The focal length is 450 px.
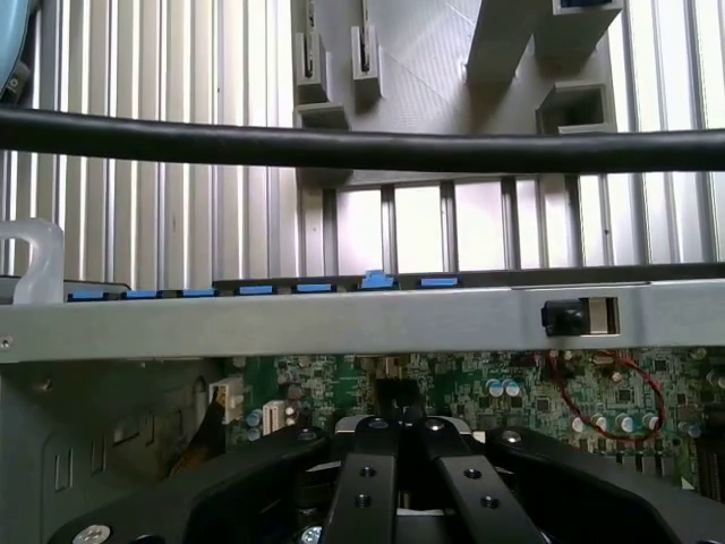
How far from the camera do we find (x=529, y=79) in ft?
0.944

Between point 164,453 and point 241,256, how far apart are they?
132 mm

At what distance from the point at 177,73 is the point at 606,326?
1.064 feet

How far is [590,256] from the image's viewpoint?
283mm

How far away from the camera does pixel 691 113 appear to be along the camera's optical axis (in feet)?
0.928

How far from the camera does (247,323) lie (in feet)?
0.410

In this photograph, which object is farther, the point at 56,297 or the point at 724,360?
the point at 724,360

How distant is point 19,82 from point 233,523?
0.371 meters

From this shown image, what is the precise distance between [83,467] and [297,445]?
0.121m

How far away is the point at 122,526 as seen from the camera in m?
0.073

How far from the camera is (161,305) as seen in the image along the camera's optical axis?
0.420 ft

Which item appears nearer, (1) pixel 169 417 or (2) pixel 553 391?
(1) pixel 169 417

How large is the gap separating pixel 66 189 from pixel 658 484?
37.7 cm

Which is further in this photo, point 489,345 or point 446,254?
point 446,254

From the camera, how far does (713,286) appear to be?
114 mm

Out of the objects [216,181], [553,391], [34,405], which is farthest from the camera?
[216,181]

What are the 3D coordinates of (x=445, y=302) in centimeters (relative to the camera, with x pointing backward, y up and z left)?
(-12.0, -0.7, -2.3)

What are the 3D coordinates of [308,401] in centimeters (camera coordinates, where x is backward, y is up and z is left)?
(-27.5, -7.7, 3.3)

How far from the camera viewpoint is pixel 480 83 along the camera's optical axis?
0.954 ft

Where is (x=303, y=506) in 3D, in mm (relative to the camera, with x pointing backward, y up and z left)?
(-103, -53, 14)

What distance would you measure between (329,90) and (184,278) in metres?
0.162

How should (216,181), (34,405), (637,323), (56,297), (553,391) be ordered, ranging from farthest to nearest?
1. (216,181)
2. (553,391)
3. (56,297)
4. (34,405)
5. (637,323)

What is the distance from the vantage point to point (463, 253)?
0.291m
